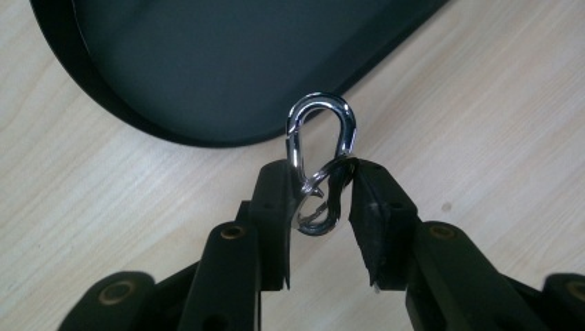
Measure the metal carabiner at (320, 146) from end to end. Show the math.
Real size ≈ 4.9 cm
Edges: (319, 92), (324, 232)
Apparent size = √((324 − 319)² + (232 − 92)²) = 140 px
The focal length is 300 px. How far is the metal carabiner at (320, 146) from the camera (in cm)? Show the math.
Depth = focal length × real size / apparent size = 300 × 4.9 / 140 = 10.5 cm
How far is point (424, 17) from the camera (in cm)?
16.7
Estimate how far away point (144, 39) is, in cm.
15.6
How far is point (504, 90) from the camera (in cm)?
18.0
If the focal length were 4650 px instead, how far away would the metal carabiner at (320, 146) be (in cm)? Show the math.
Depth = focal length × real size / apparent size = 4650 × 4.9 / 140 = 162.8 cm
